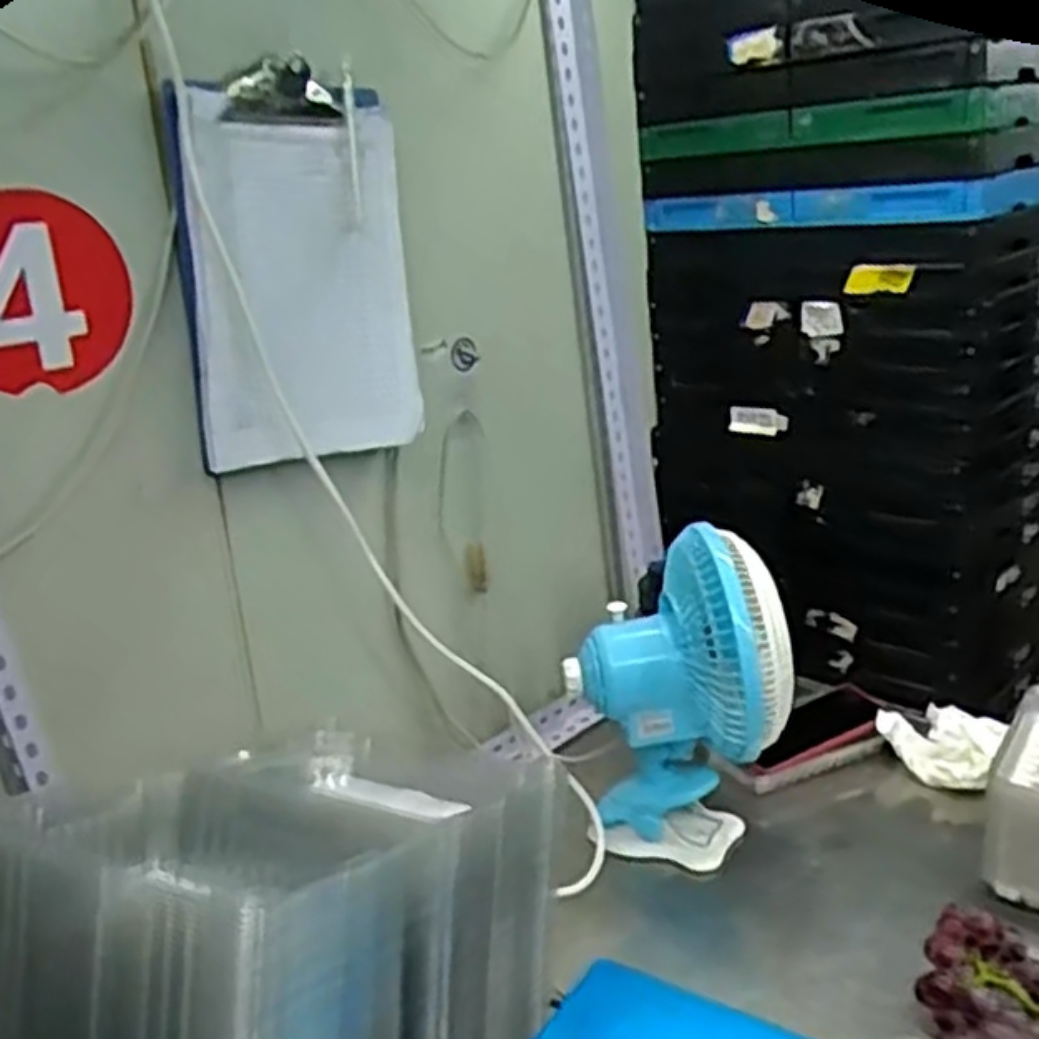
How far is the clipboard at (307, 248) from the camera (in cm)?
84.3
